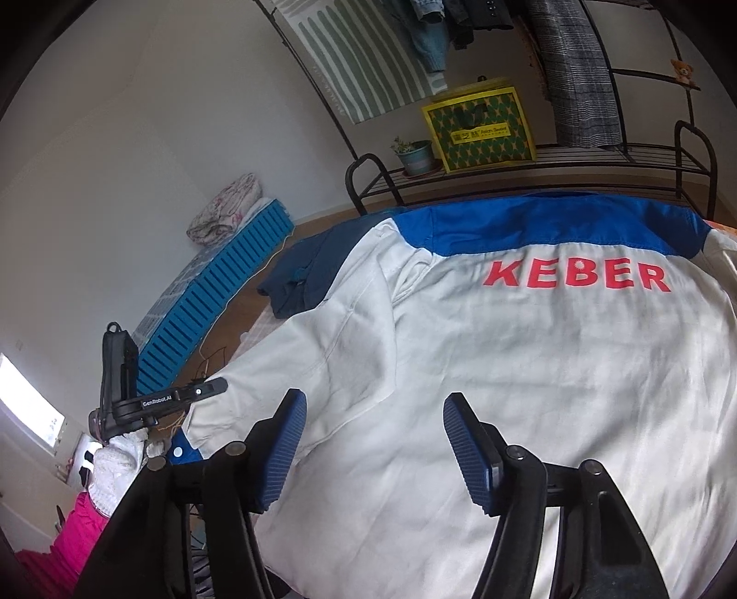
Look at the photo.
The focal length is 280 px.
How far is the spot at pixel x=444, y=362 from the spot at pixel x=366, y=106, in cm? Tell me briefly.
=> I'd say 102.7 centimeters.
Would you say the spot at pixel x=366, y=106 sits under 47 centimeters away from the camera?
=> Nope.
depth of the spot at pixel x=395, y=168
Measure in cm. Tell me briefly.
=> Roughly 119.9 centimeters.
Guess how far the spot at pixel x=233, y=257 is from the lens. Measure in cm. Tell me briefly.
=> Maybe 175.2 centimeters.
